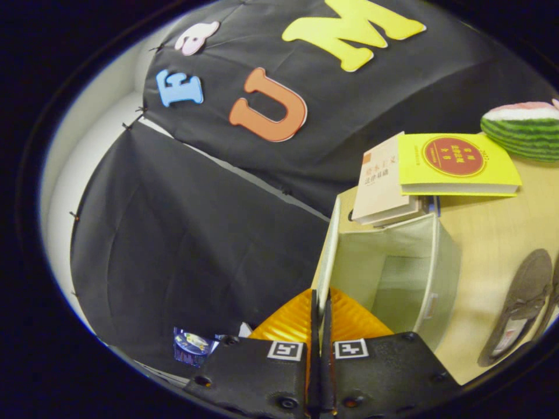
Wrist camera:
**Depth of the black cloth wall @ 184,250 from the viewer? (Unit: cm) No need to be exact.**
Approximately 81 cm.

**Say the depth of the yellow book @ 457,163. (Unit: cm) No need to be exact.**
Approximately 22 cm.

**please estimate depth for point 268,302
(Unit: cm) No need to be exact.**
Approximately 84 cm.

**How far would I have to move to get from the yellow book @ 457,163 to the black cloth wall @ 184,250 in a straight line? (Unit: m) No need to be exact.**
Approximately 1.05 m.

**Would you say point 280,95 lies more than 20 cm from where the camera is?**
Yes.

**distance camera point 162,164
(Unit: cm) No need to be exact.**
Approximately 85 cm.

